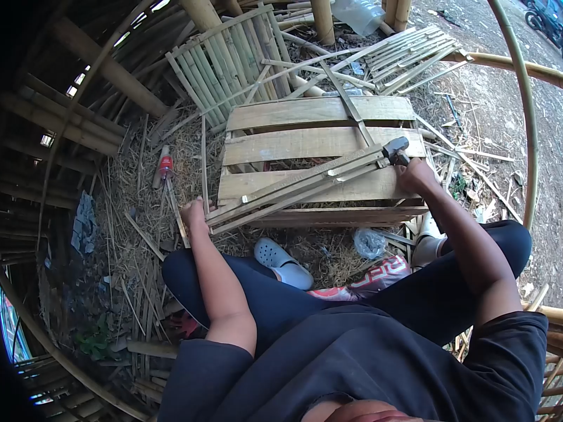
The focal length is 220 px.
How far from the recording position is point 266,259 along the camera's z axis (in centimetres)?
83.8

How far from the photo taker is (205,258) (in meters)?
0.470

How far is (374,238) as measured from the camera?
30.11 inches

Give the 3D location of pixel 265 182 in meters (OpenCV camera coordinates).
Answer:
(-0.045, -0.077, 0.583)

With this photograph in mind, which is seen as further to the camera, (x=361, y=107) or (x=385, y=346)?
(x=361, y=107)

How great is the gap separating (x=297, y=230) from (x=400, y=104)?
63.7 centimetres

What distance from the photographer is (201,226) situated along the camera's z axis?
0.536 m

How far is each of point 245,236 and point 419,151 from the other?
75.4 centimetres

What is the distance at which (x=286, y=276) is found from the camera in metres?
0.737

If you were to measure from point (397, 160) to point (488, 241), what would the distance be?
30.9 centimetres

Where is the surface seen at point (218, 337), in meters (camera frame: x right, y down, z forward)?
(-0.125, 0.236, 0.343)

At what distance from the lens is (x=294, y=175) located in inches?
21.76

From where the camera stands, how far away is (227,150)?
635 millimetres

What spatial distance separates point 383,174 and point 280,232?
50.9 centimetres

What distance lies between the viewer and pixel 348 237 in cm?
83.7

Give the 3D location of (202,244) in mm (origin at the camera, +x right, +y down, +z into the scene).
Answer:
(-191, 80, 496)

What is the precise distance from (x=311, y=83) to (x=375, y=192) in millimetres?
708

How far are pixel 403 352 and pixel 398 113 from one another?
617mm

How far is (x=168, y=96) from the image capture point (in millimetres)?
1182

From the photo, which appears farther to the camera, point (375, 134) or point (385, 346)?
point (375, 134)
